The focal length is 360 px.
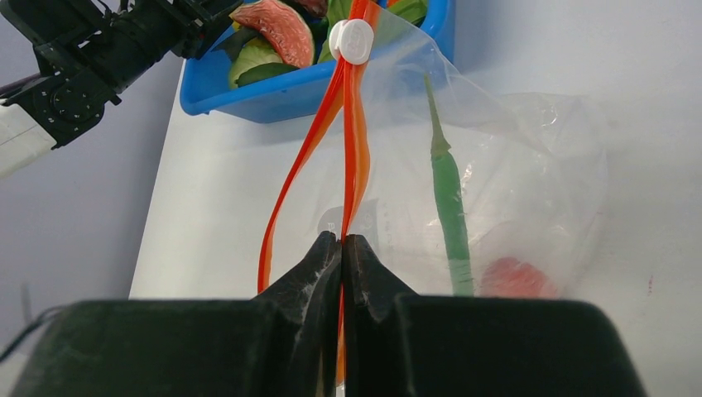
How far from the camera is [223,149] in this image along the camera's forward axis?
2.098 feet

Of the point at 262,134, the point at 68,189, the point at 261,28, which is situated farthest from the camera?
the point at 68,189

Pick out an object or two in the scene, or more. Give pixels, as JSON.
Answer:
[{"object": "zipper", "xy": [352, 141]}]

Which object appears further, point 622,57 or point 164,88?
point 164,88

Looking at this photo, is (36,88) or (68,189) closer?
(36,88)

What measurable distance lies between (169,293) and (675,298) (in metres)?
0.684

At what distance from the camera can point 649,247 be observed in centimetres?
28.8

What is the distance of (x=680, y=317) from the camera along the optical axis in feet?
0.886

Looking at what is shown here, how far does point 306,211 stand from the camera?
1.615 ft

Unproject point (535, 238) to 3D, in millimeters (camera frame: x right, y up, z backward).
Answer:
(175, -39, -333)

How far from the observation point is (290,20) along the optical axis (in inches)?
19.80

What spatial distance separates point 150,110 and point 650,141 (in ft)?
2.739

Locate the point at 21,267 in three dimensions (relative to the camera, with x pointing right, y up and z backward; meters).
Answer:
(-0.553, -0.119, -0.597)

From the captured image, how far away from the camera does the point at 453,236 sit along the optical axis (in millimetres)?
368

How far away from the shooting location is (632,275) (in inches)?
11.44

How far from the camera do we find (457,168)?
382 millimetres

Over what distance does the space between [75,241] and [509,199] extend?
29.00 inches

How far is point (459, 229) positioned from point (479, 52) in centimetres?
20.8
